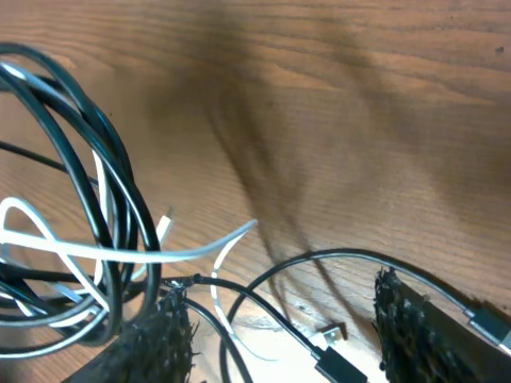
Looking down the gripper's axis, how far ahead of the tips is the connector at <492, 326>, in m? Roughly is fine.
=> 0.07
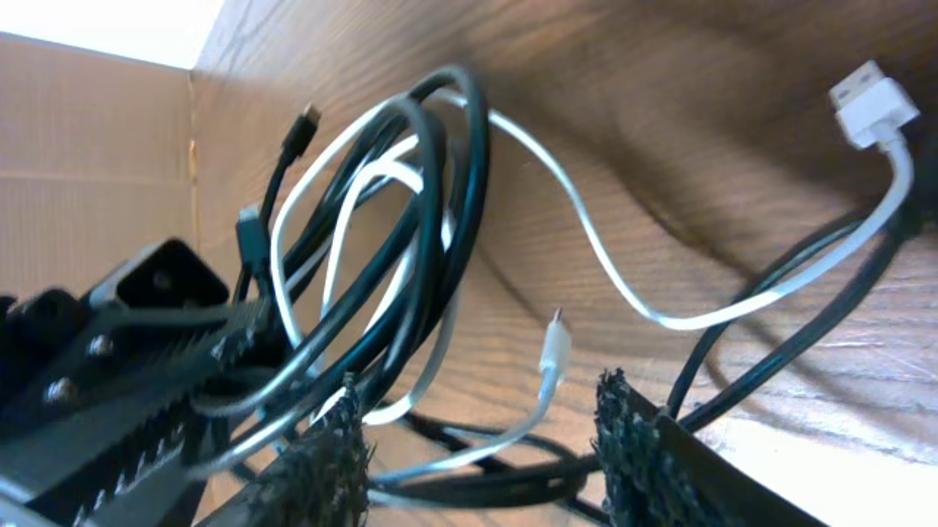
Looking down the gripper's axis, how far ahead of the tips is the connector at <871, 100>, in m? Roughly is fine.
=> 0.07
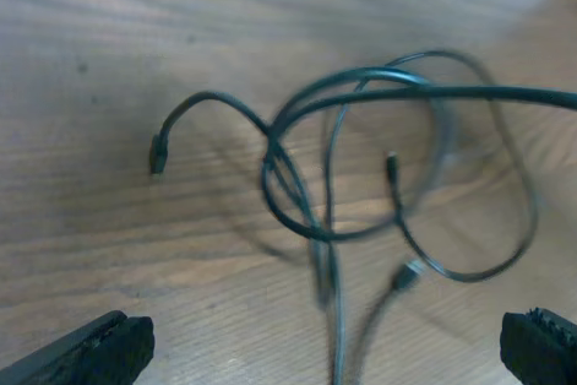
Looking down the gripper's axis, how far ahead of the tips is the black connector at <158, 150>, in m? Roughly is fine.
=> 0.19
